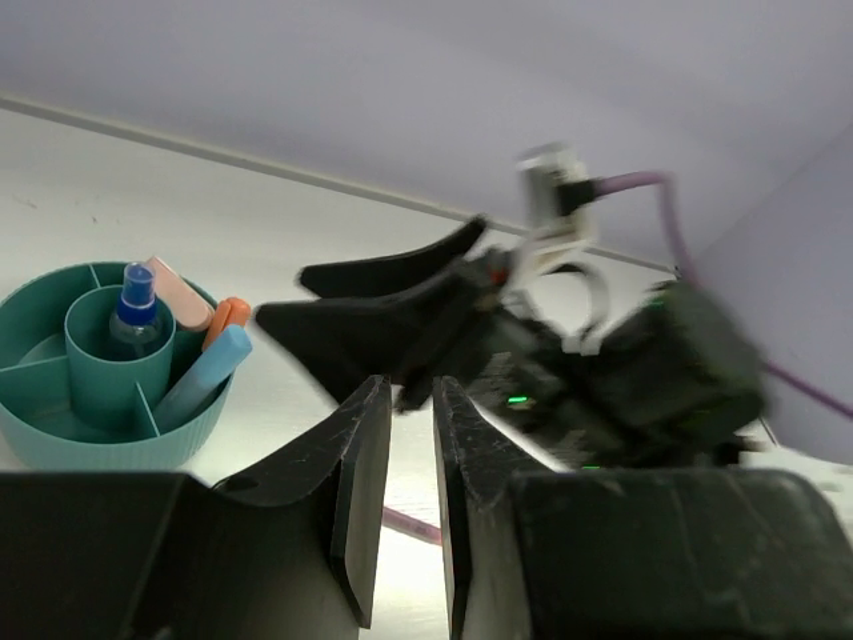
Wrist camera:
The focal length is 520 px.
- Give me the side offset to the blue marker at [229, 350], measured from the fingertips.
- 124 mm left
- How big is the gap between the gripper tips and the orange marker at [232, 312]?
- 256 mm
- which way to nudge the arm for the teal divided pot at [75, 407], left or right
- Left
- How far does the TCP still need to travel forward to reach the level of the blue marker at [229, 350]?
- 121 mm
